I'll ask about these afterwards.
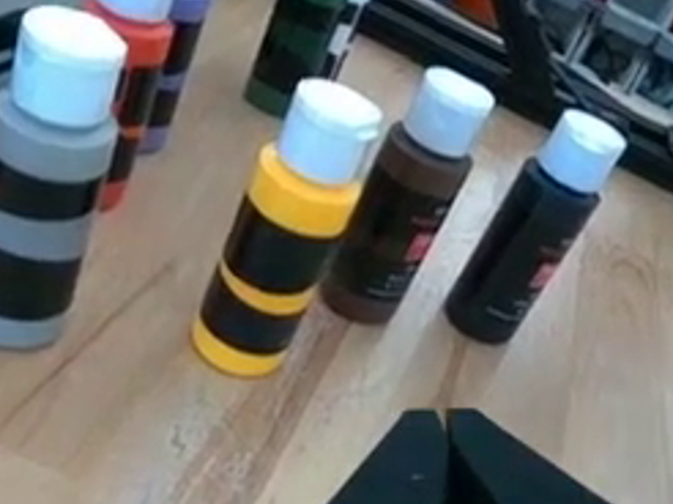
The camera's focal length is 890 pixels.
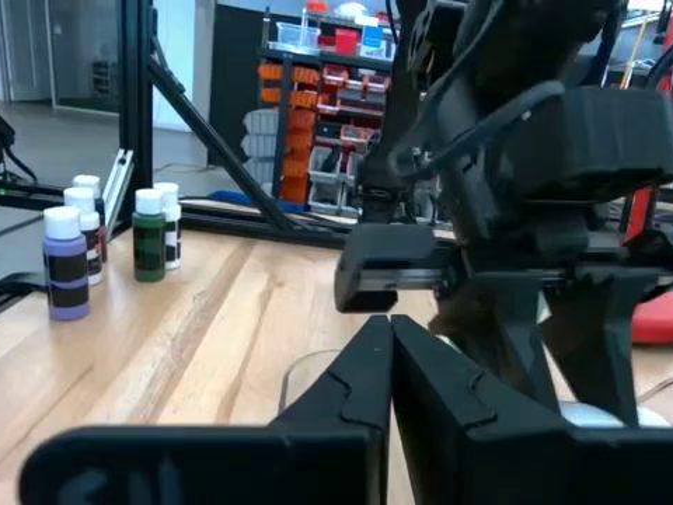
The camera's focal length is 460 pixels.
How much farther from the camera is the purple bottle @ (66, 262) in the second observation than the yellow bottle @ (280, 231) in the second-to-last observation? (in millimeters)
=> 120 millimetres
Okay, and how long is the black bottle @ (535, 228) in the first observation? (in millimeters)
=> 103 millimetres
